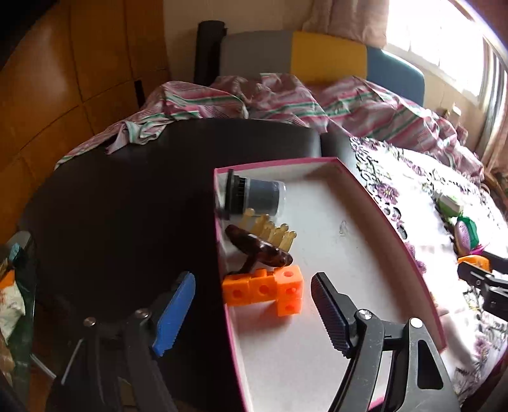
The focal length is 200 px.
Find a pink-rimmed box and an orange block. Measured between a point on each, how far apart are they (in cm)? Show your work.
Pink-rimmed box: at (288, 365), depth ≈ 12.7 cm
Orange block: at (235, 286), depth ≈ 13.8 cm
Difference in the image plane ≈ 8.3 cm
Depth difference = 13.8 − 12.7 = 1.1 cm
Distance = √(difference in the image plane² + depth difference²) = √(8.3² + 1.1²) = 8.4 cm
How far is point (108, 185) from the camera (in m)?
0.310
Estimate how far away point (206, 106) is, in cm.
53.4
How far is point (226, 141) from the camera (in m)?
0.388
